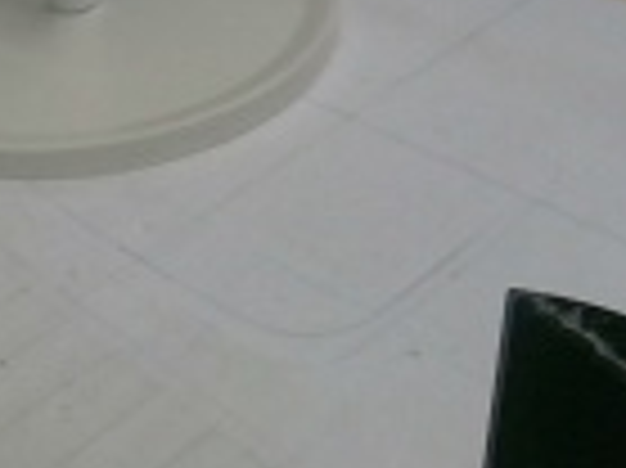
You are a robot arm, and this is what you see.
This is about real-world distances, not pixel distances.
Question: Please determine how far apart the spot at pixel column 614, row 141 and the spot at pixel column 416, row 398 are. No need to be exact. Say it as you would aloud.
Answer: Thirteen centimetres.

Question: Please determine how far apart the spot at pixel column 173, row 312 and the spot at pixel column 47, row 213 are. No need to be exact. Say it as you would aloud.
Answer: Six centimetres.

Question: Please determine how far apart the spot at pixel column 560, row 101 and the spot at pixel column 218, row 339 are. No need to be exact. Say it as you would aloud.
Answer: Sixteen centimetres.

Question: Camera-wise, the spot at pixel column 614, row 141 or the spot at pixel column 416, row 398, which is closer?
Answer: The spot at pixel column 416, row 398.

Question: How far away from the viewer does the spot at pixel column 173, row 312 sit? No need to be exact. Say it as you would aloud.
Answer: Twenty-eight centimetres.

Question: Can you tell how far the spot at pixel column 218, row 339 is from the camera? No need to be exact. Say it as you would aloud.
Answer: Twenty-seven centimetres.

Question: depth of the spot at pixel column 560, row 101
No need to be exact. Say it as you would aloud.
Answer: Thirty-seven centimetres.

